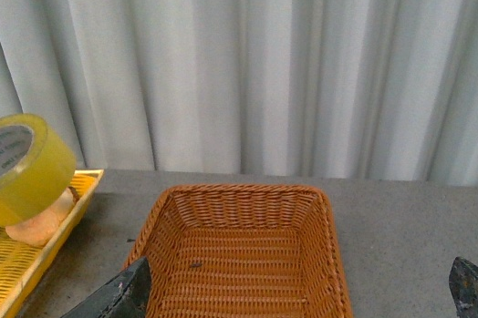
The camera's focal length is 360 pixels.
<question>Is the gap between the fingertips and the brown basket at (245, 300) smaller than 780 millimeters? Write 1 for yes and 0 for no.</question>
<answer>1</answer>
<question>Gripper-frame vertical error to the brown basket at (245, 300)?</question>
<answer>down by 262 millimeters</answer>
